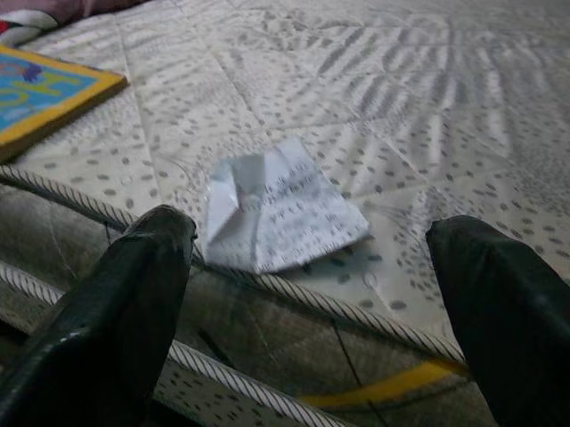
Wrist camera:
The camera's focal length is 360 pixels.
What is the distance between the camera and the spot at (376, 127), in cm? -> 34.5 centimeters
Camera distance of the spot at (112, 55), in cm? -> 41.6 centimeters
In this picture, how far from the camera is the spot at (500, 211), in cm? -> 26.8 centimeters
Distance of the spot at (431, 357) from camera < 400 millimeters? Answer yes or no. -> Yes
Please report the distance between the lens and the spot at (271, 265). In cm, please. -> 19.8 centimeters
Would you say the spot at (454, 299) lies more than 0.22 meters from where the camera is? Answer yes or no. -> No
